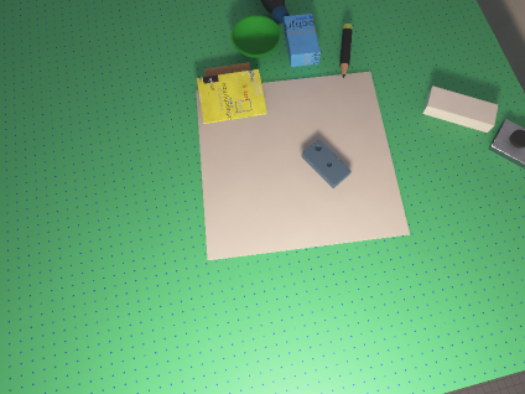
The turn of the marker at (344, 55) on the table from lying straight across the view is 82 deg.
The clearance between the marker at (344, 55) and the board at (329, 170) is 0.132 m.
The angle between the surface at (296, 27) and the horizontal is 0 deg.
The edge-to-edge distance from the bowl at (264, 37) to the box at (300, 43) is 0.009 m.
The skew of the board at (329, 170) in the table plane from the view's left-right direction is 49 deg.
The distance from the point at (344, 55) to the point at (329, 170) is 0.224 m.
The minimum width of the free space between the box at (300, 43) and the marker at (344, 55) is 0.037 m.
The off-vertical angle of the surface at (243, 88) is 79 deg.
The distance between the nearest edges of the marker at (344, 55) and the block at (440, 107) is 0.147 m.
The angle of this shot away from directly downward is 19 deg.
